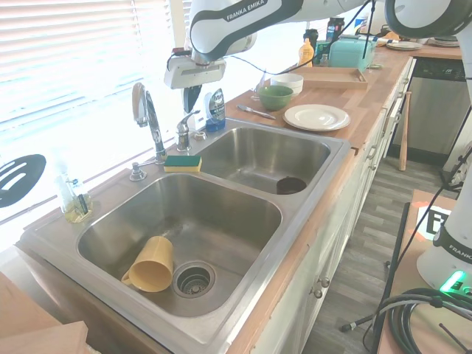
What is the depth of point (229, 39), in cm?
59.9
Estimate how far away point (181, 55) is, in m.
0.74
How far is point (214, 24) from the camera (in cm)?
59.5
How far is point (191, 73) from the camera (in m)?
0.79
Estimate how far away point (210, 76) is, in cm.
84.9
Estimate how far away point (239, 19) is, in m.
0.57
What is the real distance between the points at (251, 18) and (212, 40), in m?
0.09
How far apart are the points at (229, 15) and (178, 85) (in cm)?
26.0
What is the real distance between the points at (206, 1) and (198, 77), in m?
0.19
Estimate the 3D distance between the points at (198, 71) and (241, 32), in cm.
24.8
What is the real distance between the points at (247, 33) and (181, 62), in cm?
22.3
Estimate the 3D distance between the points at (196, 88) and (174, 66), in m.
0.12
